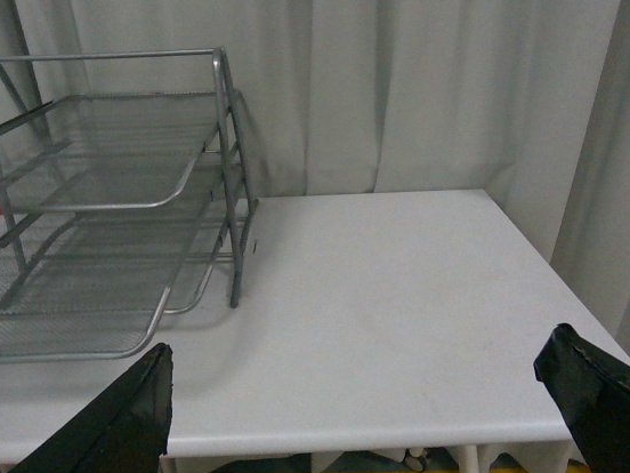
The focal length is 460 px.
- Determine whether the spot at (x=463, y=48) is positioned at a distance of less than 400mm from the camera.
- no
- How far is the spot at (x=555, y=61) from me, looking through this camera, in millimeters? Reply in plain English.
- The spot at (x=555, y=61) has a depth from the camera of 626mm.
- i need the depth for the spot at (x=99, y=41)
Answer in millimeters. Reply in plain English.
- As far as I can tell, the spot at (x=99, y=41) is 602mm from the camera.
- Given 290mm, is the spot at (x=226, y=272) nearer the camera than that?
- no
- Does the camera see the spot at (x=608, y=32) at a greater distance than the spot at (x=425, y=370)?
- yes
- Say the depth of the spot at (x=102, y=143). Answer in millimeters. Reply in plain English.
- The camera is separated from the spot at (x=102, y=143) by 649mm.
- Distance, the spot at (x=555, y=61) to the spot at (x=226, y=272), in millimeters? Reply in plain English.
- The Euclidean distance from the spot at (x=555, y=61) to the spot at (x=226, y=272) measures 525mm.
